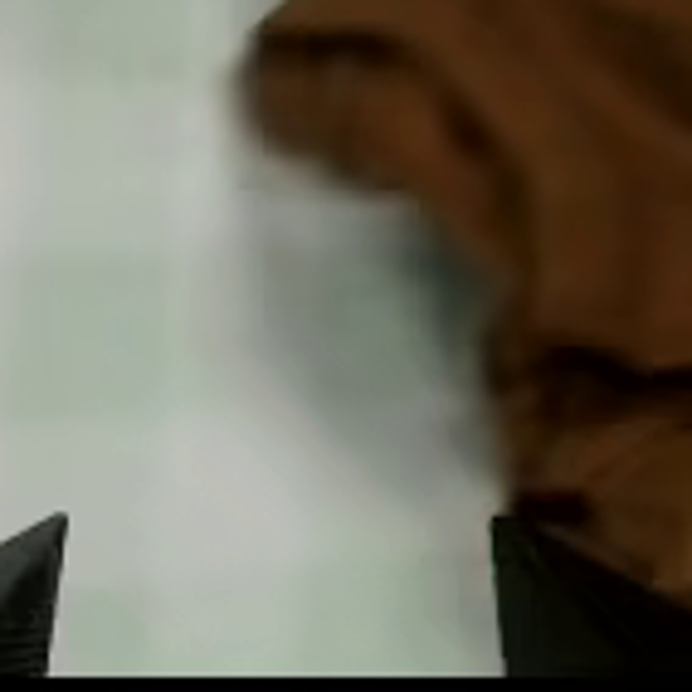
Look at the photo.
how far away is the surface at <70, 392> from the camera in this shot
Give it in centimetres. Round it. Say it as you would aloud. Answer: Twenty-nine centimetres.
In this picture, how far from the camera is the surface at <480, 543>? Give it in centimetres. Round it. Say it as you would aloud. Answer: Thirty-three centimetres.
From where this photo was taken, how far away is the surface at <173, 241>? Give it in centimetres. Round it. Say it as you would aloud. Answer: Twenty-nine centimetres.
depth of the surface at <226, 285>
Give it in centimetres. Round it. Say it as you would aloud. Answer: Thirty centimetres.
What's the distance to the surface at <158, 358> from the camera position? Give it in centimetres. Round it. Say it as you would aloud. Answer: Thirty centimetres.
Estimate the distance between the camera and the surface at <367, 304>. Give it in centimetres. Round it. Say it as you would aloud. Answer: Thirty-one centimetres.
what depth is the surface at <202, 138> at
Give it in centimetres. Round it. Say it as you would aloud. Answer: Twenty-nine centimetres.
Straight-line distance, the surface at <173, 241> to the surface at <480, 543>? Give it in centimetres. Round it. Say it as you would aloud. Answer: Twelve centimetres.
